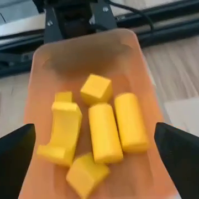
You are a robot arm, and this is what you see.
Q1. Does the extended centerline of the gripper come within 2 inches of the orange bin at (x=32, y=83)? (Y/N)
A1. N

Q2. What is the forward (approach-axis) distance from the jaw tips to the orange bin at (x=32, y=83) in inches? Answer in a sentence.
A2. The forward distance from the fingertips along the gripper's axis to the orange bin at (x=32, y=83) is 4.8 inches.

